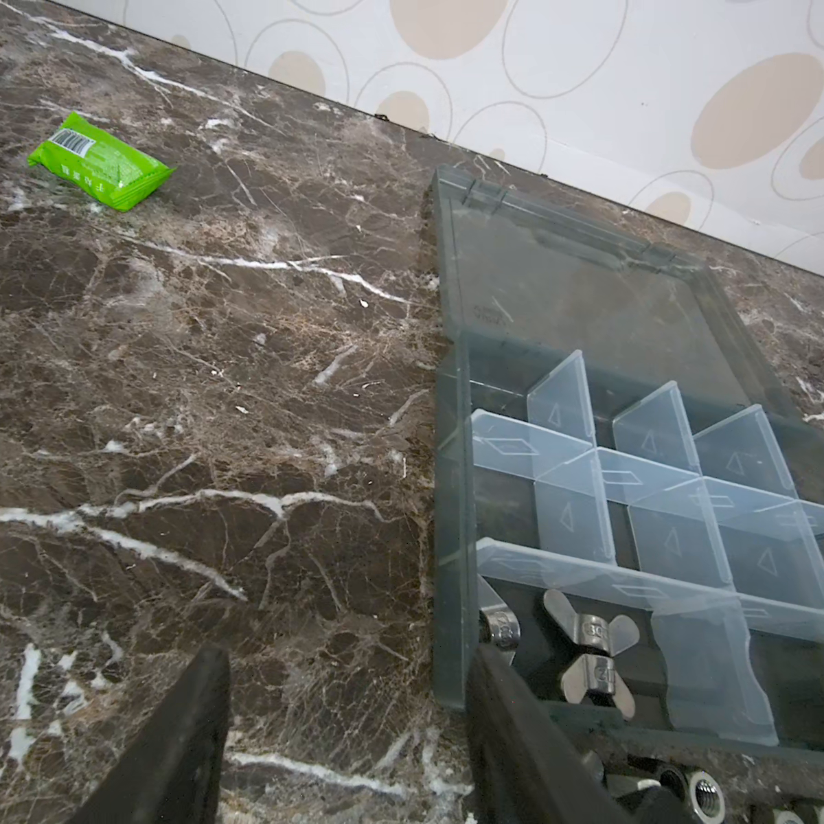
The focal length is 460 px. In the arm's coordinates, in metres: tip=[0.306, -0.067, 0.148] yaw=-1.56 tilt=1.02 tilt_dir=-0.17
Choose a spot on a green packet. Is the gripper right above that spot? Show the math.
Green packet: at (99, 160)
Spot straight below the gripper: (256, 691)
Error right in the picture ≈ -0.127 m
Error up in the picture ≈ 0.277 m
Picture right, in the arm's axes = (cos(yaw), sin(yaw)) = (cos(-1.56), sin(-1.56)) = (0.011, -1.000)
Picture up, in the arm's axes = (-sin(yaw), cos(yaw)) = (1.000, 0.011)
Move = error right × picture right + error up × picture up = -0.127 × (0.011, -1.000) + 0.277 × (1.000, 0.011) = (0.276, 0.130) m
Target = tip + move = (0.306, -0.067) + (0.276, 0.130) = (0.582, 0.063) m
Distance to move = √(0.276² + 0.130²) = 0.305 m
Lined up (within 0.02 m)? 0.305 ≥ 0.02, so no
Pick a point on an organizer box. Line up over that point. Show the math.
Organizer box: at (448, 500)
Spot straight below the gripper: (256, 691)
Error right in the picture ≈ 0.091 m
Error up in the picture ≈ 0.082 m
Picture right, in the arm's axes = (cos(yaw), sin(yaw)) = (cos(-1.56), sin(-1.56)) = (0.011, -1.000)
Picture up, in the arm's axes = (-sin(yaw), cos(yaw)) = (1.000, 0.011)
Move = error right × picture right + error up × picture up = 0.091 × (0.011, -1.000) + 0.082 × (1.000, 0.011) = (0.083, -0.090) m
Target = tip + move = (0.306, -0.067) + (0.083, -0.090) = (0.389, -0.157) m
Distance to move = √(0.083² + (-0.090)²) = 0.122 m
Already lined up (within 0.02 m)? 0.122 ≥ 0.02, so no
